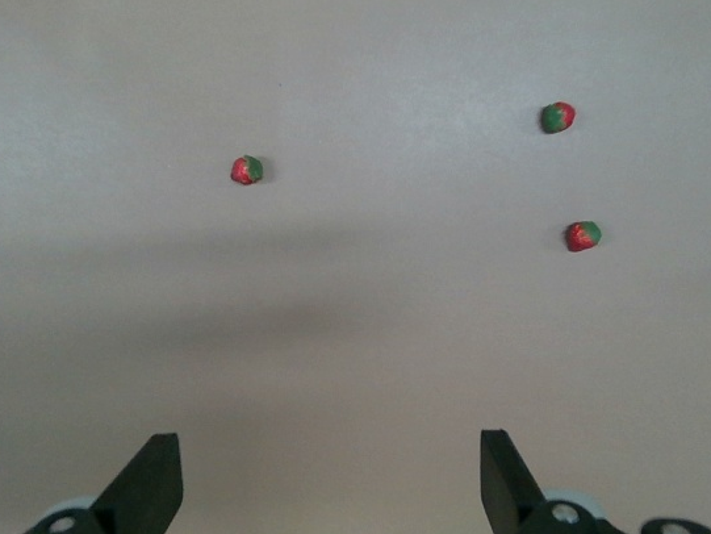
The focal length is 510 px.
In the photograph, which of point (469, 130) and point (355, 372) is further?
point (355, 372)

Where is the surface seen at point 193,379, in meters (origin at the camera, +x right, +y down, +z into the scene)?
(-0.201, 0.140, 0.639)

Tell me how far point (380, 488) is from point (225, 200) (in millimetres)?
411

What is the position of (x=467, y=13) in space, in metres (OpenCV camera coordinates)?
(0.119, -0.269, 0.529)

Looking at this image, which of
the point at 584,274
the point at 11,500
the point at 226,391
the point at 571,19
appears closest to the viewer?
the point at 571,19

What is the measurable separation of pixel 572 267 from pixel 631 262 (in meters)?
0.068

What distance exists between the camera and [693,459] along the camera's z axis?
0.627 meters

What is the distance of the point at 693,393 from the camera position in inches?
23.91

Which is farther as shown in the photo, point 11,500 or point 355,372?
point 11,500

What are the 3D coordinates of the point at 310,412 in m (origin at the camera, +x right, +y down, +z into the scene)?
(-0.056, 0.181, 0.641)

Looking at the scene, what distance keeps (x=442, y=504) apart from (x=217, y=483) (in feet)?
0.962

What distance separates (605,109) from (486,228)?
18.0 cm

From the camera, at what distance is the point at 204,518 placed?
0.684m

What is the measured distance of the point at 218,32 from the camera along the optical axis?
0.546 meters

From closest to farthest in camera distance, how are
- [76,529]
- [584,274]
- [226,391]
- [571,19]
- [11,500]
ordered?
[76,529], [571,19], [584,274], [226,391], [11,500]

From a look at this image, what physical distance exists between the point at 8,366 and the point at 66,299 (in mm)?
123

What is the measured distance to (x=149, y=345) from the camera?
633mm

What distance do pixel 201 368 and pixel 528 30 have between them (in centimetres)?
54.3

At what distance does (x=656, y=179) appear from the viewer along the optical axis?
0.556 m

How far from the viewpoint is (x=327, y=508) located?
67.0 cm

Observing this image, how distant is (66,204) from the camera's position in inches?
23.55

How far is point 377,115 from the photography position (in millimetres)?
557

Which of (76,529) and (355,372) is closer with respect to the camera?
(76,529)
